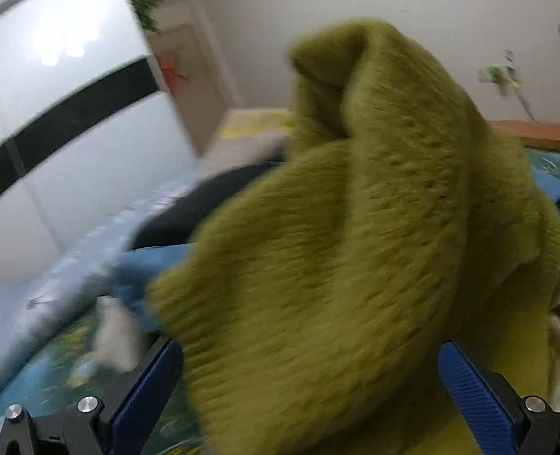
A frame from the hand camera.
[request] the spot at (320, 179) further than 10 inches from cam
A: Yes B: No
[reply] B
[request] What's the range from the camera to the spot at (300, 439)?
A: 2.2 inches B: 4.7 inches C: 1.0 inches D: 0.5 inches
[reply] B
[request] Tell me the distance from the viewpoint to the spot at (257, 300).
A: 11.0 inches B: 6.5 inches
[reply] B
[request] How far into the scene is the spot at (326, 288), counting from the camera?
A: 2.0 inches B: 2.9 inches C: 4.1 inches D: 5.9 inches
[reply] D
